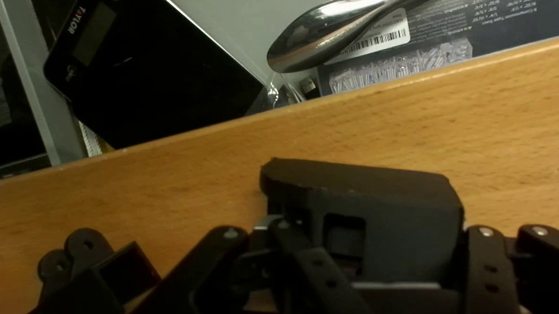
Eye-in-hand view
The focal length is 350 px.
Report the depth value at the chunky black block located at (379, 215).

120 mm

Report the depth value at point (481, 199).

156 mm

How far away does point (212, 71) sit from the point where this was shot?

309 mm

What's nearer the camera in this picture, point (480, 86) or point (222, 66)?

point (480, 86)

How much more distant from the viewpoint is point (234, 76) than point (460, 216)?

189 mm

